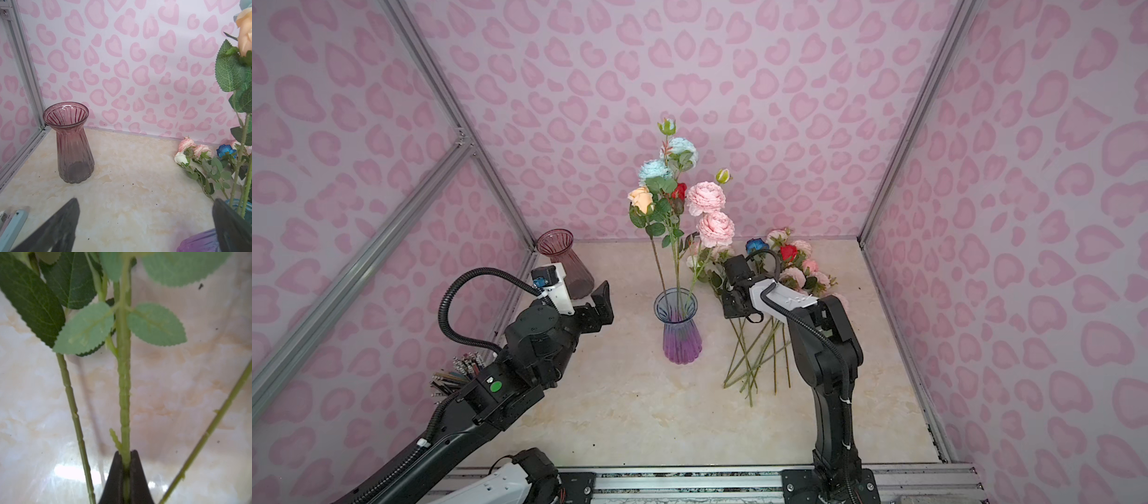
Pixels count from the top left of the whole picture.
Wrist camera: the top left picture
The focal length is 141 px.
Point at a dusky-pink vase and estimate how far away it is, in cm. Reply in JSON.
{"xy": [73, 142], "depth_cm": 35.9}
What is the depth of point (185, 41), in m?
0.473
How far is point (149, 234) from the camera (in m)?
0.366
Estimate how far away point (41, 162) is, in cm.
46.6
